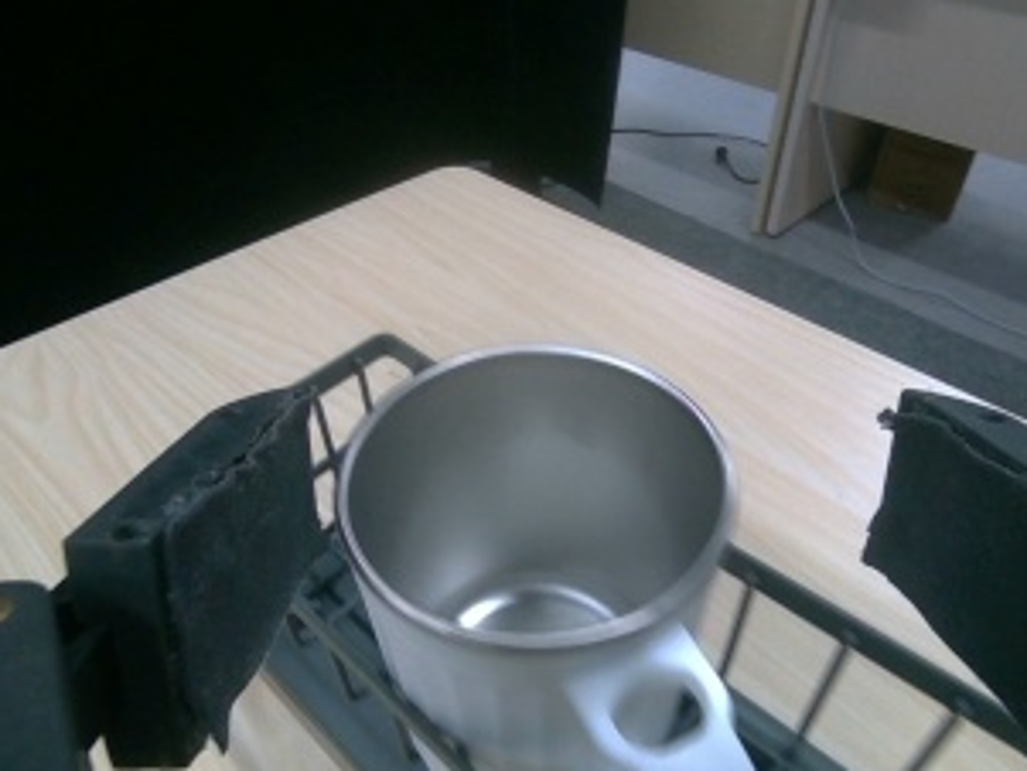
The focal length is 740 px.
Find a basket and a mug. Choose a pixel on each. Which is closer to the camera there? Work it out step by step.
Basket: pixel (847, 626), depth ≈ 18.3 cm
Mug: pixel (540, 530), depth ≈ 22.5 cm
Comparison: 18.3 < 22.5
Answer: basket
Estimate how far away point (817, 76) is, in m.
1.534
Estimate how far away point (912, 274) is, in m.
1.690
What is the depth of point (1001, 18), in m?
1.280
